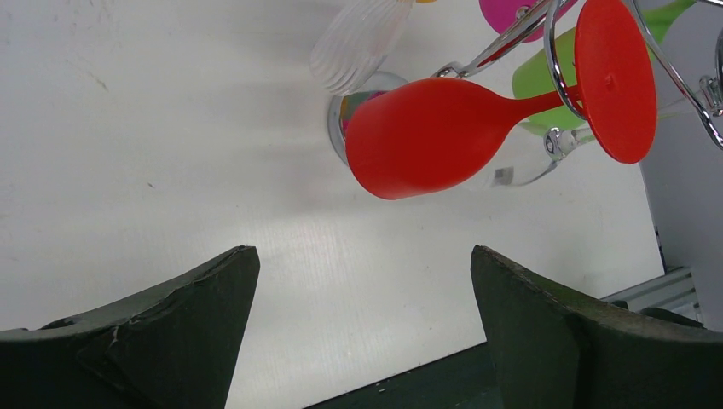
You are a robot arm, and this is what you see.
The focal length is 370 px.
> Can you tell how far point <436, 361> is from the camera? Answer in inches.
Approximately 19.1 in
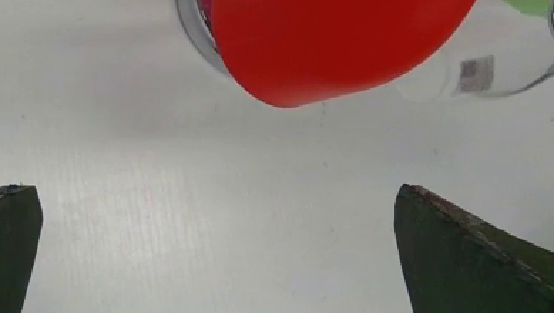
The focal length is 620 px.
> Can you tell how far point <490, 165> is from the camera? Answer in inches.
Approximately 23.6 in
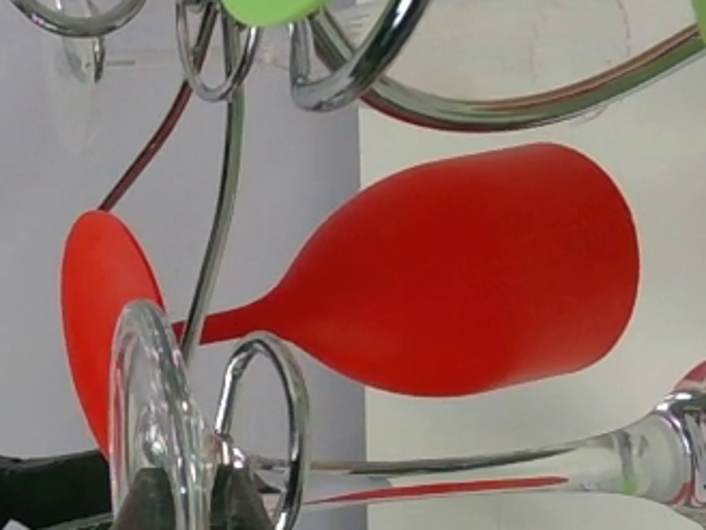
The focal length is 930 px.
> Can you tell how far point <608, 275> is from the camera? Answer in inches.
Approximately 12.4 in
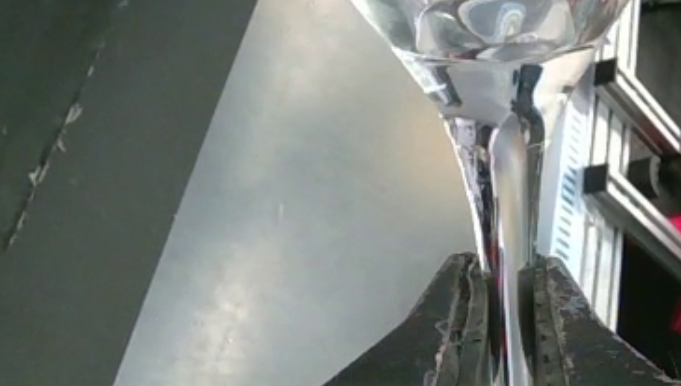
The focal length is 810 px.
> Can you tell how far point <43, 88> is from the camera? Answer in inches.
Approximately 15.8 in
